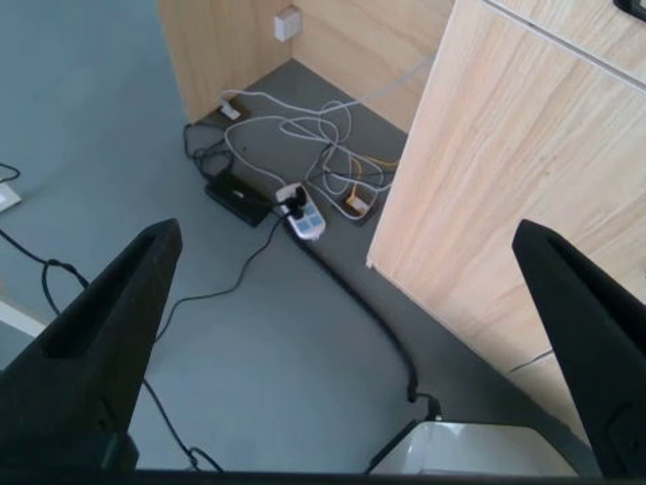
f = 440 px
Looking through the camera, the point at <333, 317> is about 112 cm away.
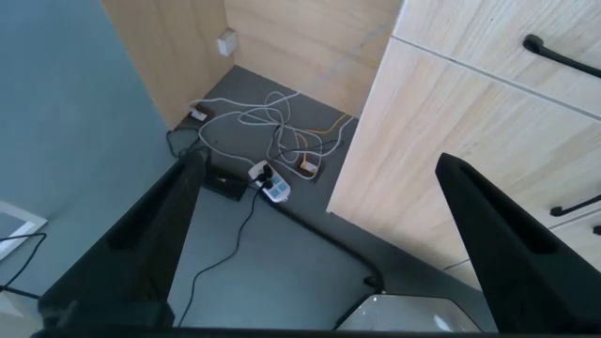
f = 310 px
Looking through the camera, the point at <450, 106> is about 52 cm away.
